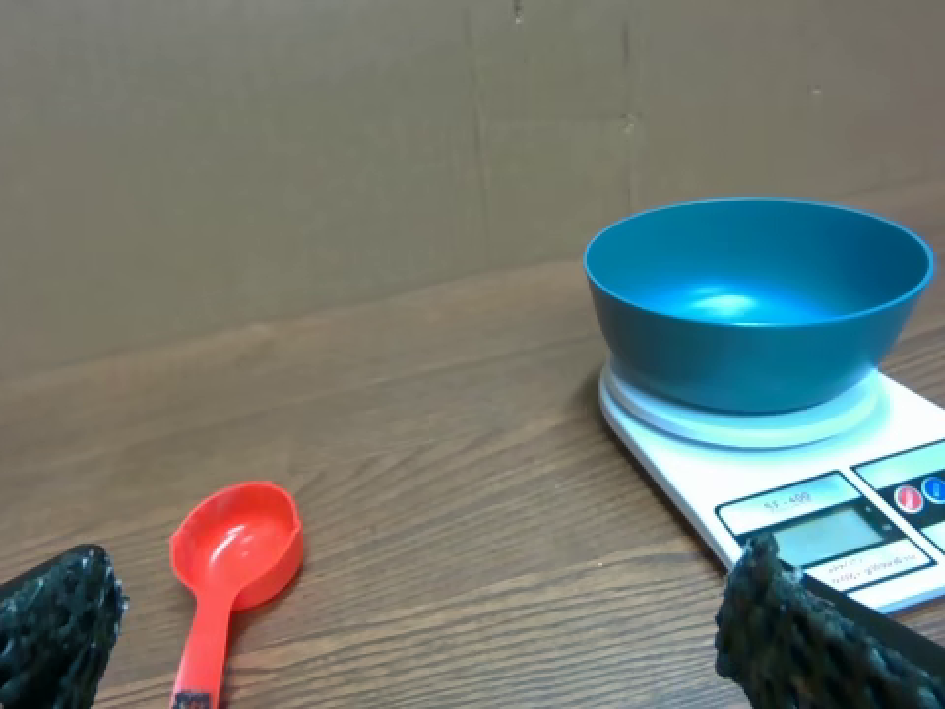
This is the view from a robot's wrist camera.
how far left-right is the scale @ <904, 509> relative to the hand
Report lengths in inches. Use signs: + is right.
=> 8.4
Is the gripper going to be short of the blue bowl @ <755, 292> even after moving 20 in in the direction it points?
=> No
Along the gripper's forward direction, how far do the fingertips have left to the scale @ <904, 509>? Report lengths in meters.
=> 0.154
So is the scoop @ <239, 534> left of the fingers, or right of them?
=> left
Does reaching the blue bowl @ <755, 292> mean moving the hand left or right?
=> right
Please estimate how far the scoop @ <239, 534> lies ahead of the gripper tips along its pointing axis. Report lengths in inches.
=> 7.5
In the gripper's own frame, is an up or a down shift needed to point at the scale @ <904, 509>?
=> down
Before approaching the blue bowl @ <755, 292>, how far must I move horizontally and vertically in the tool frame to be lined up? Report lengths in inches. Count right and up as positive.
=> (8.1, -2.8)
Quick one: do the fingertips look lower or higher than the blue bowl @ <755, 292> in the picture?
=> Lower
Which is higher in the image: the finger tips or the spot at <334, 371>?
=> The spot at <334, 371>
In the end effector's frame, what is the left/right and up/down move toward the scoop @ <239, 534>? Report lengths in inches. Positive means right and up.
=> (-4.0, -6.3)
